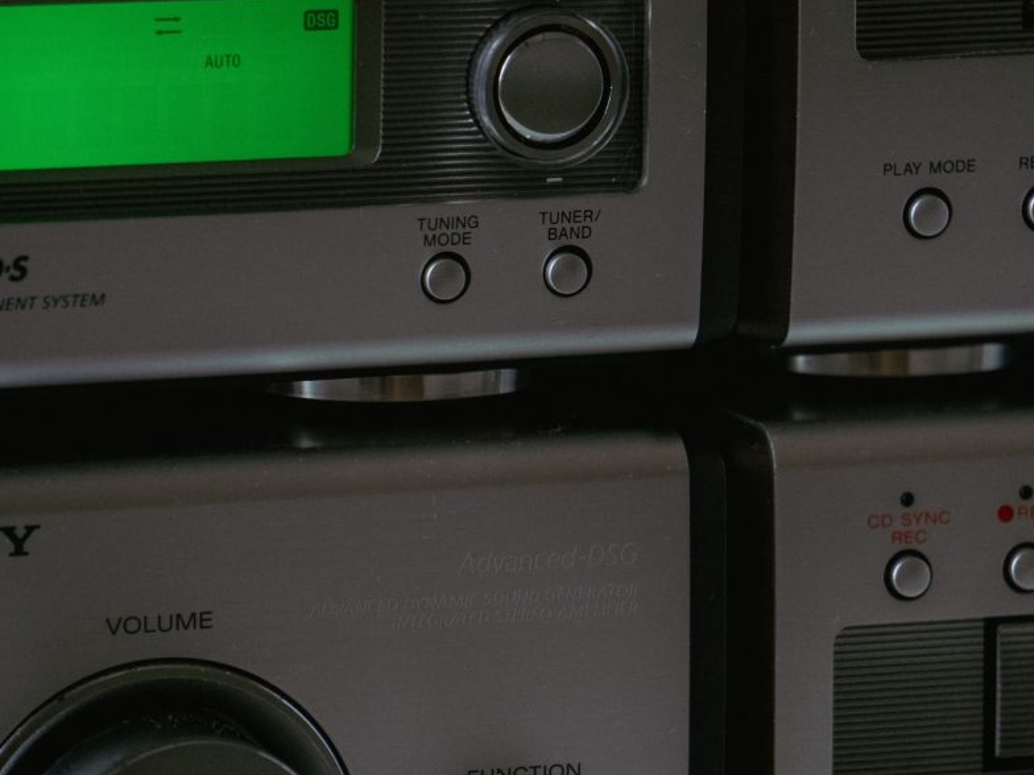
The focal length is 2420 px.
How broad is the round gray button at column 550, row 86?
Approximately 2.0 cm.

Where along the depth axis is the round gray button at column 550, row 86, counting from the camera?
Approximately 42.0 cm.

